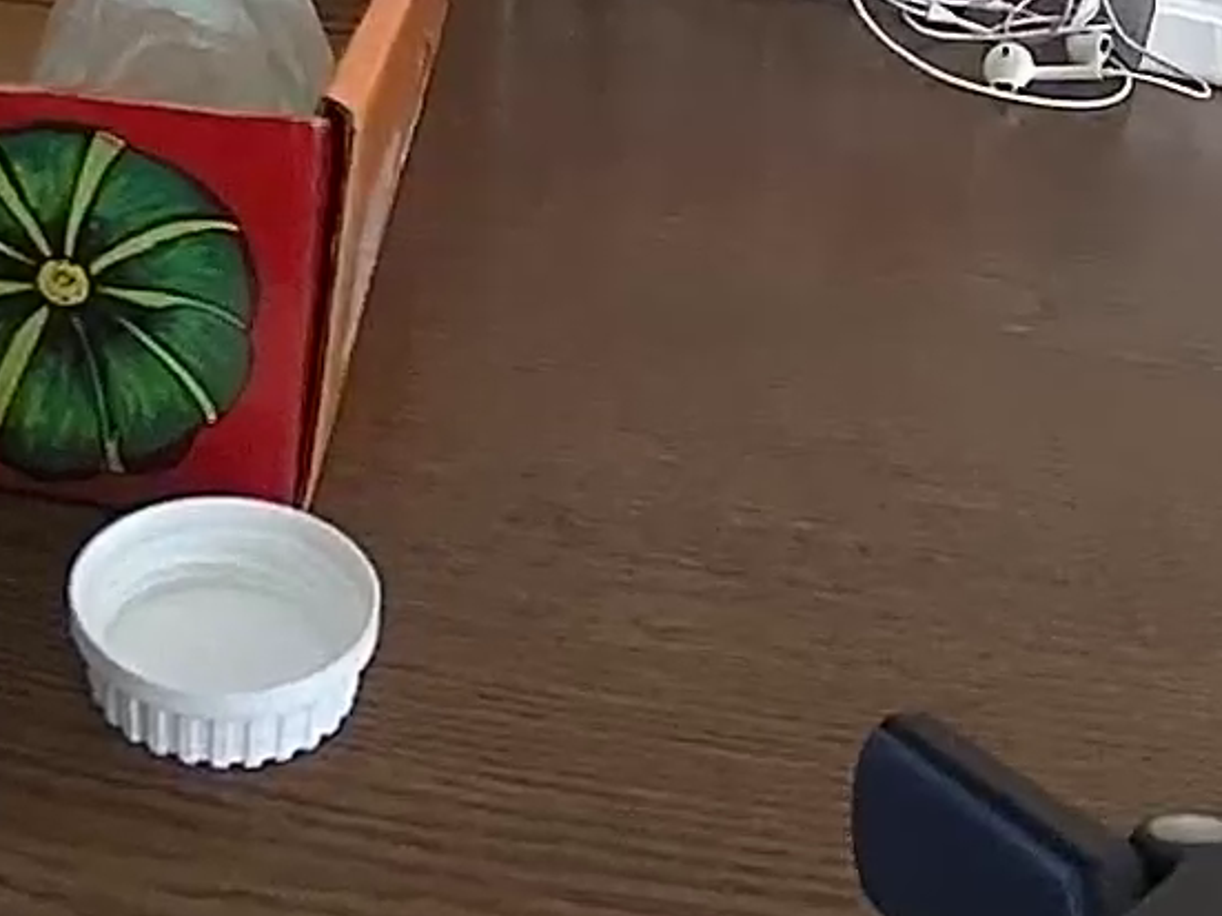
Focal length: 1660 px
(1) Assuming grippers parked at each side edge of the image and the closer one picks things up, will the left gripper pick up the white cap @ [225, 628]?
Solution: yes
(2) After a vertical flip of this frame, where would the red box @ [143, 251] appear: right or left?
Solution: left
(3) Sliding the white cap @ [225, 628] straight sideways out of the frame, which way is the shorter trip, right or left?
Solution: left
